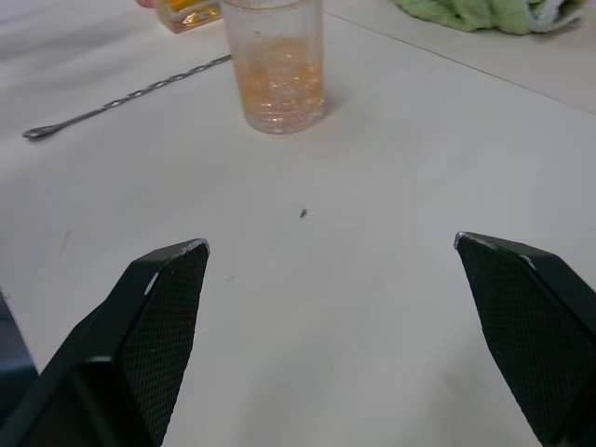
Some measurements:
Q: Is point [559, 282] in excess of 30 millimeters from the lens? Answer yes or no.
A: yes
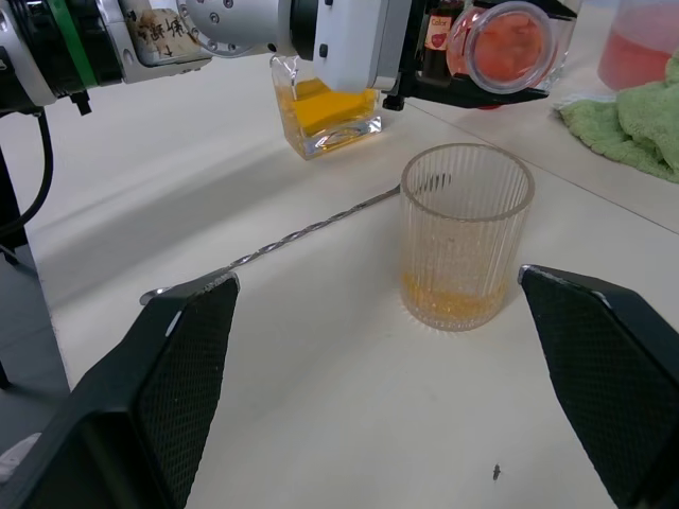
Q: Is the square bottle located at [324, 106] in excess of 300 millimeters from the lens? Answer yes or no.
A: yes
